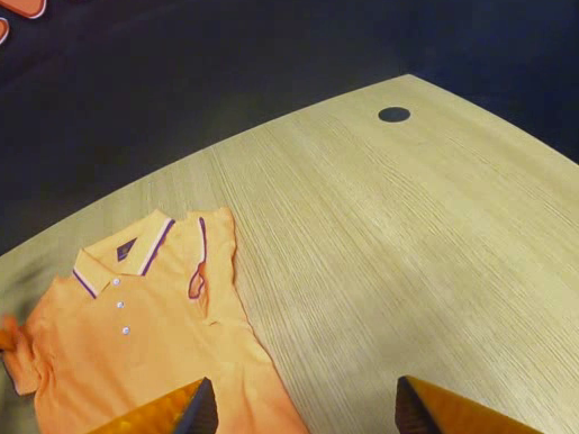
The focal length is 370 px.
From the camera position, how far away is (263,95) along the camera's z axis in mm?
583

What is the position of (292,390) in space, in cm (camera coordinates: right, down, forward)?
(0.2, 16.8, 27.5)

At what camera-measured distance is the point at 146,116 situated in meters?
0.530

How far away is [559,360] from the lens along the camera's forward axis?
0.218 m

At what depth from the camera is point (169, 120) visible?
21.87 inches

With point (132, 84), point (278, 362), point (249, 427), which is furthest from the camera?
point (132, 84)

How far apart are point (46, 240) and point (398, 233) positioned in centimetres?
61.1

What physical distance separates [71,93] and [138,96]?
0.109 metres

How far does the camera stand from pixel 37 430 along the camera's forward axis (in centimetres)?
27.5

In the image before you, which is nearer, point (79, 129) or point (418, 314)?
point (418, 314)

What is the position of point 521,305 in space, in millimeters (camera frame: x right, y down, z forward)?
(211, 88, 270)

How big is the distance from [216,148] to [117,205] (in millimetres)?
208

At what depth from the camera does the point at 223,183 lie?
53.6 centimetres

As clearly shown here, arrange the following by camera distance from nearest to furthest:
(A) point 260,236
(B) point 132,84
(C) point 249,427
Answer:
(C) point 249,427 < (A) point 260,236 < (B) point 132,84

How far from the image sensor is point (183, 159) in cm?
62.8

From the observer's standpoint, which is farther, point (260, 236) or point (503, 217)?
point (260, 236)

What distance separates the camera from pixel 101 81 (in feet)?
1.478

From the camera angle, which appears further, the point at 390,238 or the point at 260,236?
the point at 260,236

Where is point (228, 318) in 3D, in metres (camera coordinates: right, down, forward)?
(-0.061, 0.114, 0.342)

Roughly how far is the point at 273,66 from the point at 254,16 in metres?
0.108

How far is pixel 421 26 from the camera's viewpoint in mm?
549

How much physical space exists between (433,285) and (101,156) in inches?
21.61

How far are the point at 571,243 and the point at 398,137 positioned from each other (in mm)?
302
